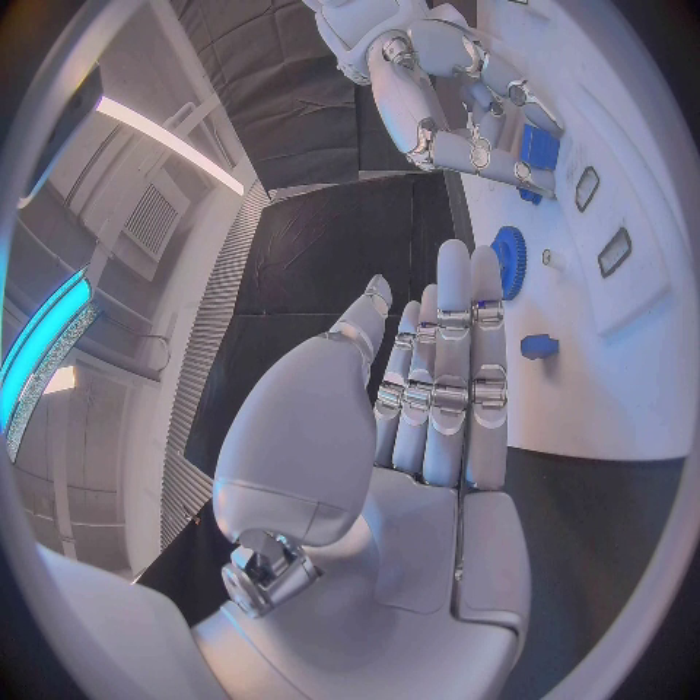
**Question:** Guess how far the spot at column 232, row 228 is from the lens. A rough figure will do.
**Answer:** Around 167 cm.

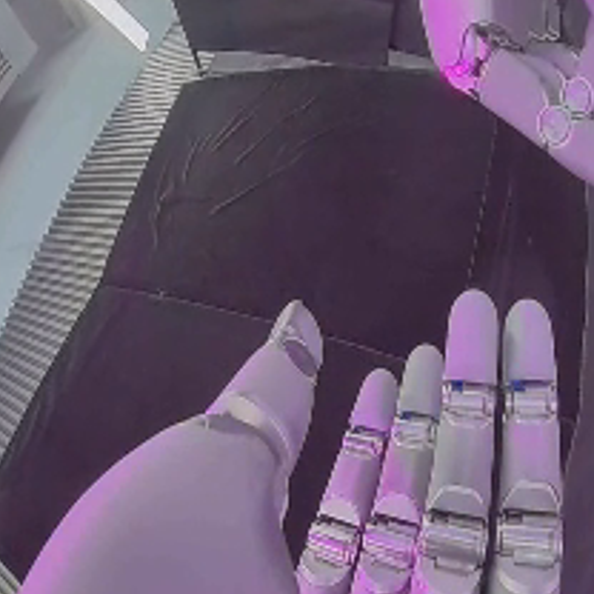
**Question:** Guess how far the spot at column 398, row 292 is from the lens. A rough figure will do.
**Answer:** Around 86 cm.

